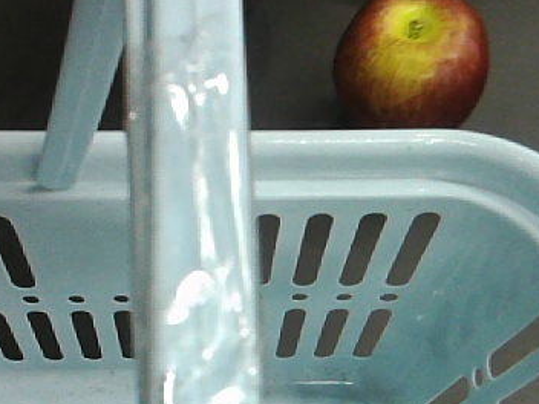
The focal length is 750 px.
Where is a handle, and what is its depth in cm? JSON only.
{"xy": [198, 279], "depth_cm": 8.7}
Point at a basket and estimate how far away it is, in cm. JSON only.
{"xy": [503, 156], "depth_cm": 21.8}
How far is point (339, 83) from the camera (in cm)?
37.4
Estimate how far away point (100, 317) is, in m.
0.292
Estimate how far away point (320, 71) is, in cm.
45.1
